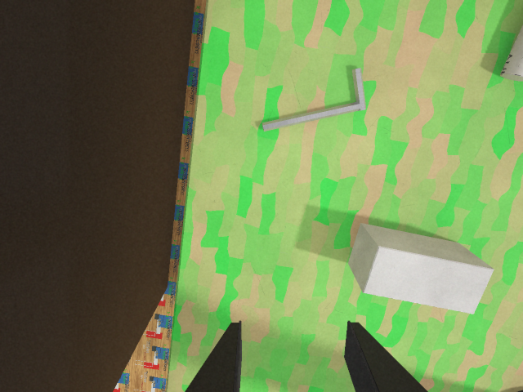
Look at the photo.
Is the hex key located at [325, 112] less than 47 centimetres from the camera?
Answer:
Yes.
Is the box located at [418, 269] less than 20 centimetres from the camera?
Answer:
No.
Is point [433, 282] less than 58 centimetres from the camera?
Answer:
Yes.
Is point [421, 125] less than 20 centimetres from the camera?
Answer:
No.
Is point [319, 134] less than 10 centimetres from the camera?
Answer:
No.
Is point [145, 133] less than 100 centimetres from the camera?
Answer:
Yes.
